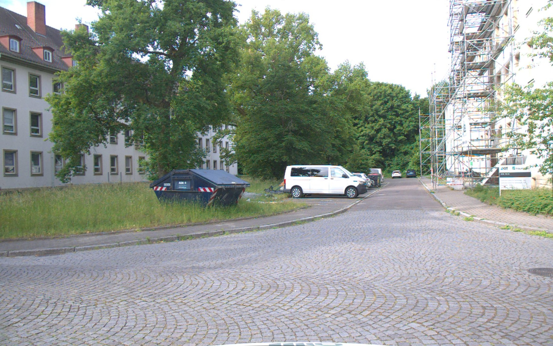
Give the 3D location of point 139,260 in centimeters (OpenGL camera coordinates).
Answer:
(-262, -160, -863)

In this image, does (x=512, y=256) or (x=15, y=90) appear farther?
(x=15, y=90)

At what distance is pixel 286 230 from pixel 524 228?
631 centimetres

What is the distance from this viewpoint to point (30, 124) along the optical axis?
4292cm

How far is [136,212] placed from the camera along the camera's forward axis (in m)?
14.5

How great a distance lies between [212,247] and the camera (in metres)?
9.96

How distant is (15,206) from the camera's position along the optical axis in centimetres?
1412

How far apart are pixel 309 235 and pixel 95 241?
5.55m

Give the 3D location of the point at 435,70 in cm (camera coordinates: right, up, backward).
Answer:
(1006, 617, -3031)

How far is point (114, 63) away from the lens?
36516 mm

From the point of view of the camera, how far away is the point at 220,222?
15.2 metres

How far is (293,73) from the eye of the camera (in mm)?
44936

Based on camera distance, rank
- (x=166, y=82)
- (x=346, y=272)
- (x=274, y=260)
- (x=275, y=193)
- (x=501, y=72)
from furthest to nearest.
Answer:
(x=166, y=82), (x=501, y=72), (x=275, y=193), (x=274, y=260), (x=346, y=272)

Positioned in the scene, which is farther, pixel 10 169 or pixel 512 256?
pixel 10 169

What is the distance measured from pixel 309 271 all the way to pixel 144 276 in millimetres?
2492

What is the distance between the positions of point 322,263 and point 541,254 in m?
3.96

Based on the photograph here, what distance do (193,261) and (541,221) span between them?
9.77 meters

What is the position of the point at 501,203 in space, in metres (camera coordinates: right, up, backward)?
(8.10, -1.16, -17.06)

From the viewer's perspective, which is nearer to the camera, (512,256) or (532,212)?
(512,256)

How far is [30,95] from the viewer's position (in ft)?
142

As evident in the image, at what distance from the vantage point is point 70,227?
13457 millimetres

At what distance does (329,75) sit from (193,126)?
69.8 ft

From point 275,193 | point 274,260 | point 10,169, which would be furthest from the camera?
point 10,169
